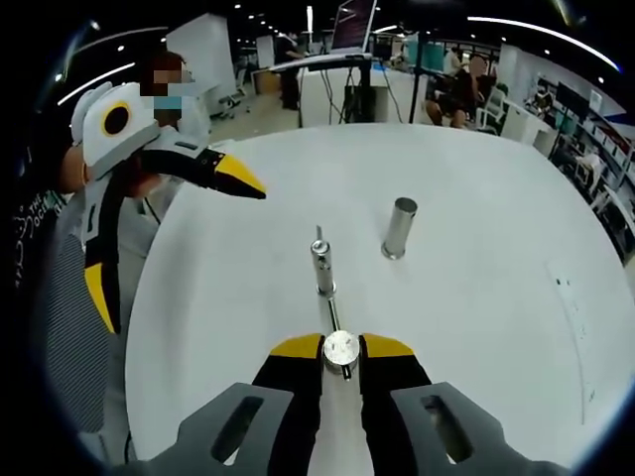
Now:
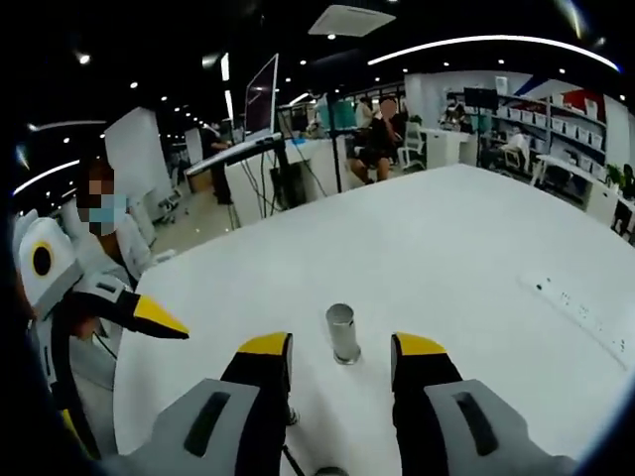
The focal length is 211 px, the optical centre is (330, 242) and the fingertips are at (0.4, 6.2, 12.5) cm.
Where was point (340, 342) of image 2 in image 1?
[394, 234]
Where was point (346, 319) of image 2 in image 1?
[411, 209]
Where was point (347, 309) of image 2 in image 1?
[413, 204]
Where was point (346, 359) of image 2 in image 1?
[391, 253]
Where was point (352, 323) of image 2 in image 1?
[413, 217]
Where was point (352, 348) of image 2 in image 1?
[401, 245]
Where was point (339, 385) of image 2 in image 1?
[378, 275]
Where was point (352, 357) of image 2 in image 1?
[396, 253]
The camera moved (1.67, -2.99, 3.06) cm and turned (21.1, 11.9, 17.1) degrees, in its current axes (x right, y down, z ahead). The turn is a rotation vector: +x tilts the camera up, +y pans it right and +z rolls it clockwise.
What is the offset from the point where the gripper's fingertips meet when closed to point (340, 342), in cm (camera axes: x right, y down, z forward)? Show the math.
Same point in image 1: (394, 234)
Lens distortion: too large to triangulate
Depth by eye ~ 14.4 cm
Right of the camera ~ 0.8 cm
Down from the camera ~ 7.5 cm
Offset = (right, down, depth) - fingertips = (0.8, 7.5, 14.4) - (0.4, 6.2, 12.5) = (0.4, 1.3, 1.9) cm
Would closing now pinch that exact spot? no
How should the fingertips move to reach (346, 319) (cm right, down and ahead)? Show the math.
Same point in image 1: (411, 209)
Lens distortion: too large to triangulate
Depth by eye ~ 13.6 cm
Right of the camera ~ 1.1 cm
Down from the camera ~ 5.2 cm
Offset = (right, down, depth) - fingertips = (1.1, 5.2, 13.6) - (0.4, 6.2, 12.5) = (0.7, -1.0, 1.1) cm
Would closing now pinch that exact spot? maybe
